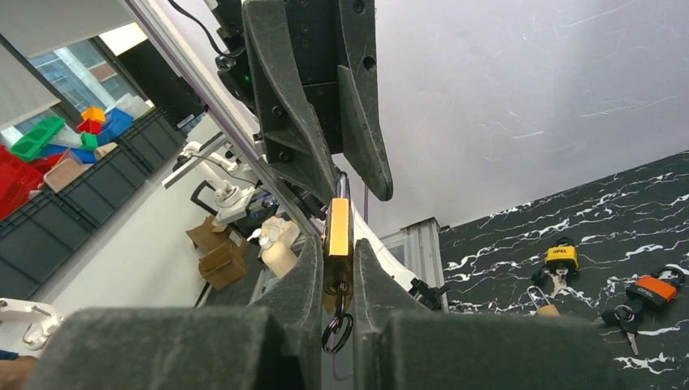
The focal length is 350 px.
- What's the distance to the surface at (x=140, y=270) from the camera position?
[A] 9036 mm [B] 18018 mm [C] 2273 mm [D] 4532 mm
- C
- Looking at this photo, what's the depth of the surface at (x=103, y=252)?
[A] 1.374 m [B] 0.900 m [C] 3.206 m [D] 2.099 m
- D
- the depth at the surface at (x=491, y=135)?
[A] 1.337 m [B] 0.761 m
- B
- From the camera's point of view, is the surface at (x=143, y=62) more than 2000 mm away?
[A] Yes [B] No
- B
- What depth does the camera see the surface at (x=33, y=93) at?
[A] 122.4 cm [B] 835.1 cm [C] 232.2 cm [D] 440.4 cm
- C
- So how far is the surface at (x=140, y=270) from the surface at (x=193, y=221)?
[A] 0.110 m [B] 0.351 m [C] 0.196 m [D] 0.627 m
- D
